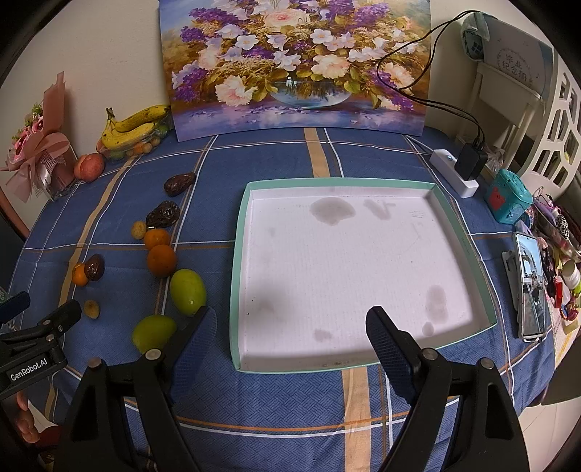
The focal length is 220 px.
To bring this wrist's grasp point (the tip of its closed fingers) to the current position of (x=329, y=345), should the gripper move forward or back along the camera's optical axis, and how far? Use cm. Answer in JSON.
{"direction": "forward", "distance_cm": 7.1}

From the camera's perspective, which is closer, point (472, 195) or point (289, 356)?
point (289, 356)

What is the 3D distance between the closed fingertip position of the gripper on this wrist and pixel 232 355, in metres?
0.085

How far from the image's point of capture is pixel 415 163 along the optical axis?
1.200 ft

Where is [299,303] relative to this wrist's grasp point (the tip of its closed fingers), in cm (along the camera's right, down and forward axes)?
(0.9, 2.0, 9.6)

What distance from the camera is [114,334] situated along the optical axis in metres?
0.200

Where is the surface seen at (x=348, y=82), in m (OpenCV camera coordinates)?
(0.124, -0.350, 0.358)

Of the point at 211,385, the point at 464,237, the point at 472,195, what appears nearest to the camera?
the point at 211,385

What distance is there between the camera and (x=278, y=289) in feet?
0.771

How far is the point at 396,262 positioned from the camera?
24.8cm

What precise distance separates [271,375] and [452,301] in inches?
8.84

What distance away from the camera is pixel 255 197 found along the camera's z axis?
0.307m

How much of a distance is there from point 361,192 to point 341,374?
24.3 centimetres

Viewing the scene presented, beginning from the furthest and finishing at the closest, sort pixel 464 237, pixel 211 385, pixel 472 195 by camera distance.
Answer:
pixel 472 195
pixel 464 237
pixel 211 385

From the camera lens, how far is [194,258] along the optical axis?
0.856 feet

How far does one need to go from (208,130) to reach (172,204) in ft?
0.822

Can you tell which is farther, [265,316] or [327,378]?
[265,316]

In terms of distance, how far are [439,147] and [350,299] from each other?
18.54 inches

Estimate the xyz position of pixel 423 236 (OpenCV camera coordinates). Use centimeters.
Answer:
(18.6, -1.8, 26.8)

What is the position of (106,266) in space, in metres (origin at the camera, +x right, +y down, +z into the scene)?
(-0.278, 0.026, 0.255)

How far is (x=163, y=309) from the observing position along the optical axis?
22.3 centimetres

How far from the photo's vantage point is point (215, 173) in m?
0.348

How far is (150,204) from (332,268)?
0.308 metres

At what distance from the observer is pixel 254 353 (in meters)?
0.198

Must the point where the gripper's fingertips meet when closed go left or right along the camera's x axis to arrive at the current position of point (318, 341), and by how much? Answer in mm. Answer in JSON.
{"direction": "right", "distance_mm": 27}

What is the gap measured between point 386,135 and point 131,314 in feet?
1.899
